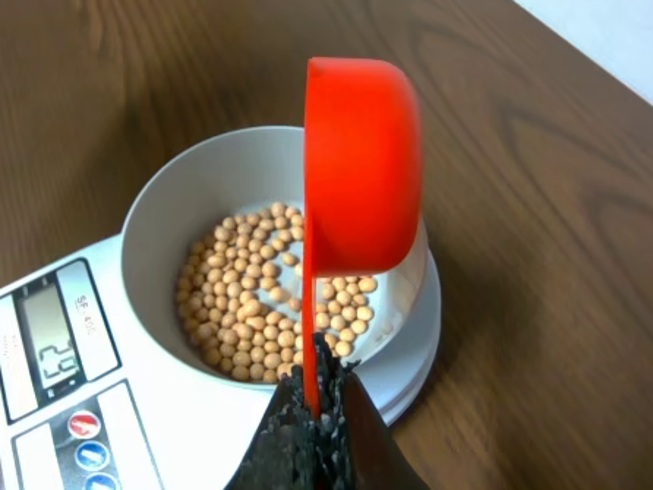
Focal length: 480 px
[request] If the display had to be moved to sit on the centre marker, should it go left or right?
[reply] right
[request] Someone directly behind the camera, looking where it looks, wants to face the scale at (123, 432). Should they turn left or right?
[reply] left
